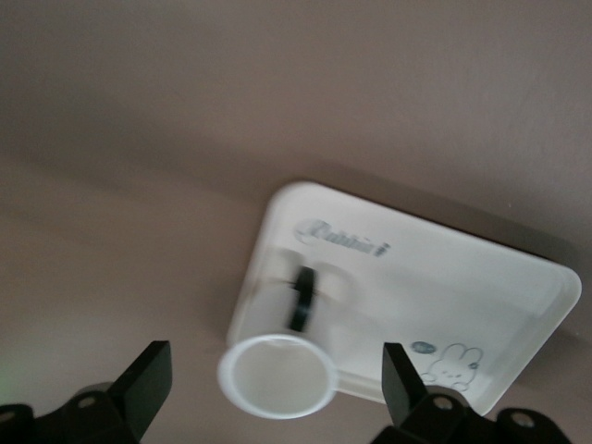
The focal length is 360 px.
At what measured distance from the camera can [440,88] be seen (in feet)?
0.93

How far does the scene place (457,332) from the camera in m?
0.38

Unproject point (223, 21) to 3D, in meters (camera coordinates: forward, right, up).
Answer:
(0.270, -0.057, 0.155)

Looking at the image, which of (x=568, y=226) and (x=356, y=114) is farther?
(x=568, y=226)

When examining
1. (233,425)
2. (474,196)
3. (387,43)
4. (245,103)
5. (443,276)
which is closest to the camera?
(387,43)

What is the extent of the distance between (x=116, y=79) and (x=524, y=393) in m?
0.53

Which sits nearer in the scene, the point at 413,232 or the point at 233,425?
the point at 413,232

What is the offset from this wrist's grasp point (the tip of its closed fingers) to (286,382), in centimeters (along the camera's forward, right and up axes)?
(17.2, -0.2, -8.5)

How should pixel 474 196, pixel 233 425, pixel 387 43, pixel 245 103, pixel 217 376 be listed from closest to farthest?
pixel 387 43 < pixel 245 103 < pixel 474 196 < pixel 217 376 < pixel 233 425

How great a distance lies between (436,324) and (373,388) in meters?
0.11

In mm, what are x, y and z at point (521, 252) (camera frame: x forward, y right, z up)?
(337, 210, -25)

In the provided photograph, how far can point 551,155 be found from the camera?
300 mm

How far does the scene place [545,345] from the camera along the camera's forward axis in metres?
0.38

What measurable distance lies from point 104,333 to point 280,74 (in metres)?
0.34

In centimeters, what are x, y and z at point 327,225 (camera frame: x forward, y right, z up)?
(32.9, 2.7, 0.1)

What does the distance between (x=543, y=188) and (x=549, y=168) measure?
0.02 metres

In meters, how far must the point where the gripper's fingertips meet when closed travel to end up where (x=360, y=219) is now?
0.19

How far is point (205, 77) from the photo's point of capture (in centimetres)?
28.7

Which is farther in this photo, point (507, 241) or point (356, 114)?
point (507, 241)

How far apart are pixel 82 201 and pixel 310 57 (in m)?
0.24

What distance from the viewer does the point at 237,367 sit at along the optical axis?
0.998 feet

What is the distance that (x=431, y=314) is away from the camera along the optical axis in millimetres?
368

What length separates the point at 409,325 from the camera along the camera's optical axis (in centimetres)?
37.4

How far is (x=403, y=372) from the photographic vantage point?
0.12m

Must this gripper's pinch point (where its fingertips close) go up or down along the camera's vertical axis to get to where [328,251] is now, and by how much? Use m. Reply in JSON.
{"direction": "up", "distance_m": 0.038}

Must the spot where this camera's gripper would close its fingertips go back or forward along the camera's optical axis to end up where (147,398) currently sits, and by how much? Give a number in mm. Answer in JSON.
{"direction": "back", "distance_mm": 36}

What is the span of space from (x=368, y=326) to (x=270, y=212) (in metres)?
0.16
